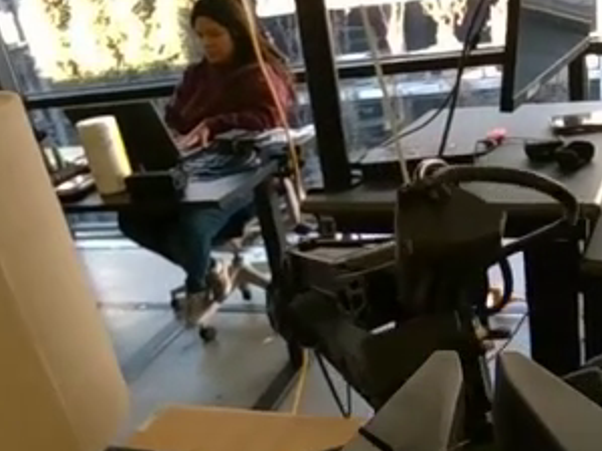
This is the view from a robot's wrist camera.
If I'm looking through this camera, how far away is the spot at (393, 270)? Roughly 43 cm
Give me the range from the camera to the spot at (133, 164). Roughly 218 cm
Relative to the camera, is the spot at (172, 35) farther off than the spot at (186, 123)? (yes/no) Yes
If I'm looking through this camera, how far away is the spot at (61, 61)? Roughly 386 cm
Work out how far the spot at (482, 268) is from the camera's viewpoint. Roughly 37 cm
